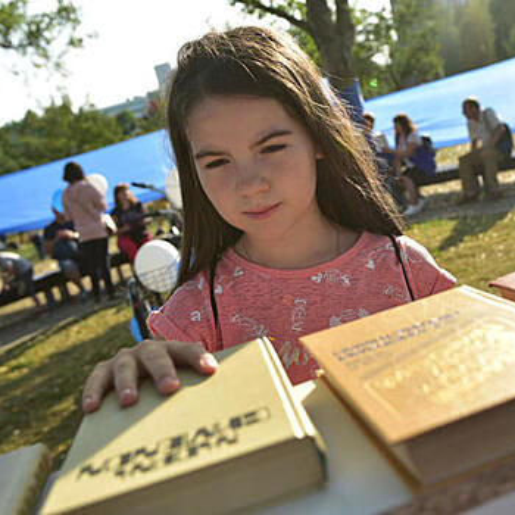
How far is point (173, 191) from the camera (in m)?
4.094
